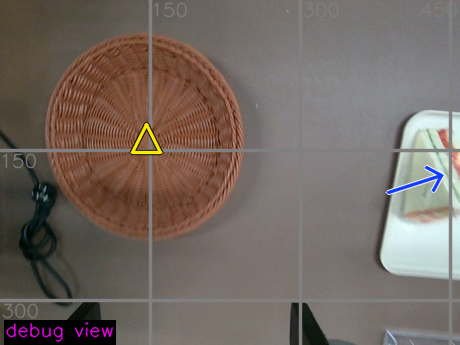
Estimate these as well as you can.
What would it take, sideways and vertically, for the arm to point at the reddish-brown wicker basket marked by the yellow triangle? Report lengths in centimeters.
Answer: Correction is 10.5 cm to the left and 9.6 cm up.
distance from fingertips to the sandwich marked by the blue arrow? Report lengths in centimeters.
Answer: approx 44.1 cm
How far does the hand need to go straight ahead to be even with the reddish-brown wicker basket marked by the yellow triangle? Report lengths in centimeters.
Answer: It's 36.4 cm.
